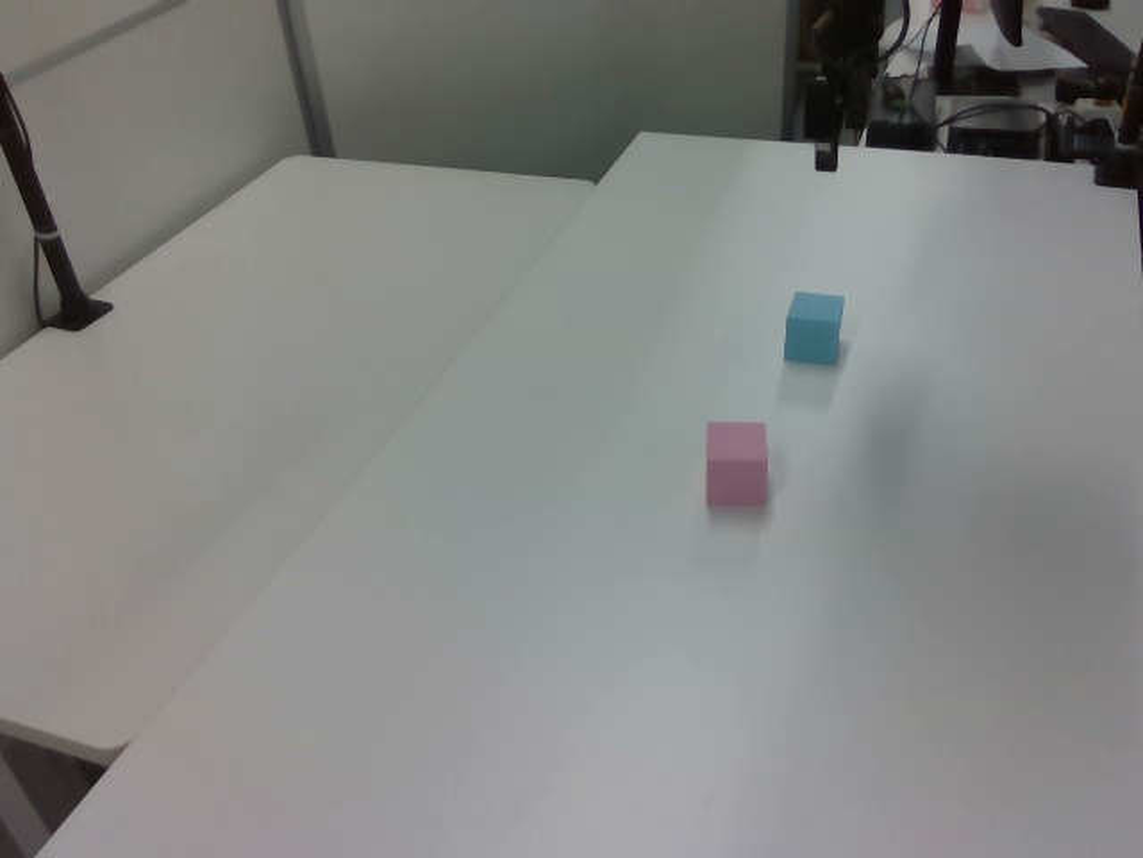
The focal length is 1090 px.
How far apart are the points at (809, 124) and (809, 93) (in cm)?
3.1
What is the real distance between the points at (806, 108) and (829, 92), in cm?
2.8
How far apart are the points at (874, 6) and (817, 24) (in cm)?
5.3
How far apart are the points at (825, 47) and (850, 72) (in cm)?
4.2
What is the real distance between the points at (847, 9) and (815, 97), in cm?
8.0
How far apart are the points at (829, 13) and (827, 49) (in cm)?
3.2
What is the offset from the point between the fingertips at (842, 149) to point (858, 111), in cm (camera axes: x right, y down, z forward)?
2.0, -4.2, 1.2
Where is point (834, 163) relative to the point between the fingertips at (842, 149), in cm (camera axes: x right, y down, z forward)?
-1.7, 2.5, -4.2
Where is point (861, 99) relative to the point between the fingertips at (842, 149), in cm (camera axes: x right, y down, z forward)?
2.1, -5.2, 0.1
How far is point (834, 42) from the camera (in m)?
1.017
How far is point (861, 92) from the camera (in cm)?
112.3
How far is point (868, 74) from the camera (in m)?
1.093
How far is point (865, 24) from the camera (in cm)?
100.6
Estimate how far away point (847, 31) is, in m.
1.008
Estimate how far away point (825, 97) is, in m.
1.021
